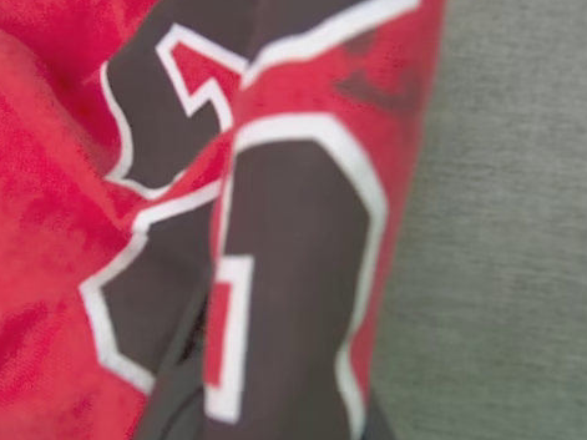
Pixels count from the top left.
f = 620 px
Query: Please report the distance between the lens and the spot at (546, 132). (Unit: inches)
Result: ~5.7 inches
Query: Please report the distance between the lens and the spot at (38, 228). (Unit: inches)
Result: ~5.2 inches
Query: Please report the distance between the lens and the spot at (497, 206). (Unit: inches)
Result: ~5.6 inches
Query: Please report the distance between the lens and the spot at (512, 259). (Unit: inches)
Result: ~5.5 inches
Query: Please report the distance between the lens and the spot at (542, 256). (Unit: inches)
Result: ~5.5 inches
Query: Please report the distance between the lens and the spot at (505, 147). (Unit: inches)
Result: ~5.7 inches
